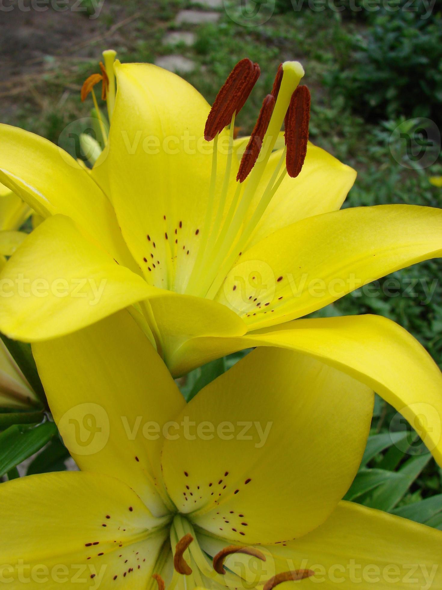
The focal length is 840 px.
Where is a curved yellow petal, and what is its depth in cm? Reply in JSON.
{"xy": [161, 171], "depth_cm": 23.4}
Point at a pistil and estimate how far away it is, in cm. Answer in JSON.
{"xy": [256, 172], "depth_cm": 22.2}
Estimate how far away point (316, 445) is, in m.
0.21
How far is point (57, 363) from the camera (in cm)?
20.1
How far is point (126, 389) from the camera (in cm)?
20.7
